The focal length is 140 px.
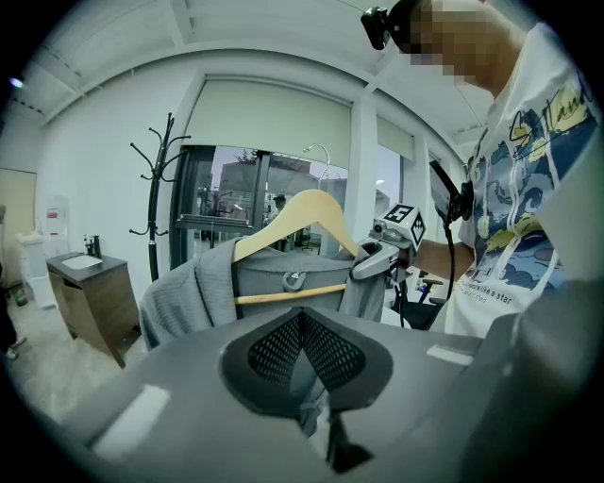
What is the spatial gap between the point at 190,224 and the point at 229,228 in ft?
1.215

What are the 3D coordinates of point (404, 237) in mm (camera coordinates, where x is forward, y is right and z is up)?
(243, 198, 5)

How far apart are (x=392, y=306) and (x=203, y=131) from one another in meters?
2.439

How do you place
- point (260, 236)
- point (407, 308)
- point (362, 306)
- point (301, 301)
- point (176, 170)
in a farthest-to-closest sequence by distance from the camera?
point (407, 308), point (176, 170), point (362, 306), point (301, 301), point (260, 236)

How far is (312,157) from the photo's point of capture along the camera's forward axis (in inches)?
44.38

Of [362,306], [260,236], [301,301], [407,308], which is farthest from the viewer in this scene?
[407,308]

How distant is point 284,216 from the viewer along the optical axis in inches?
6.94

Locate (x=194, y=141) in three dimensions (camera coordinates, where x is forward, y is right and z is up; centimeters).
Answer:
(87.0, -88.7, 81.1)

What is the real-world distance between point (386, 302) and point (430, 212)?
4.191 ft

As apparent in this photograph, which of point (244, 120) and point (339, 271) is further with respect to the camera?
point (244, 120)

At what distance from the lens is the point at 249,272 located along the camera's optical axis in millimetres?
180

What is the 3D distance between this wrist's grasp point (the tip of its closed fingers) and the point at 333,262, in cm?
12.8

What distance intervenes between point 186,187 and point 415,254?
155.6 centimetres

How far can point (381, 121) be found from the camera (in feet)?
4.032

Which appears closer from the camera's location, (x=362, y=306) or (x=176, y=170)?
(x=362, y=306)

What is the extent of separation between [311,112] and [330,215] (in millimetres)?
1439

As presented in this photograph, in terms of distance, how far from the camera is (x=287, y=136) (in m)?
1.045

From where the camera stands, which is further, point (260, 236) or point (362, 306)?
point (362, 306)

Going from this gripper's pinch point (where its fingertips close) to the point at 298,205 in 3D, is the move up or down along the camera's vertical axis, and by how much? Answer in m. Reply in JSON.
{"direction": "up", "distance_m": 0.098}

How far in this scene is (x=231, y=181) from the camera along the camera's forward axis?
1.130 metres

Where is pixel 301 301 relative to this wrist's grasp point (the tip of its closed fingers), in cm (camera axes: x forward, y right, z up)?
(9.9, -0.9, -4.1)

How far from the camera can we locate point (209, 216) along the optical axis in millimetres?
1098

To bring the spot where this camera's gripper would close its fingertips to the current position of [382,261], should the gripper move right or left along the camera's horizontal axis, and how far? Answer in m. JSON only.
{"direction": "right", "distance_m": 0.135}

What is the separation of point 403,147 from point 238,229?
209.0 cm

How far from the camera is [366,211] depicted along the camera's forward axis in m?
1.171

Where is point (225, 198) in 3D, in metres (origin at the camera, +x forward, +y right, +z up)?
(1.140, -0.681, 0.365)

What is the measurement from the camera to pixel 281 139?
1.037 meters
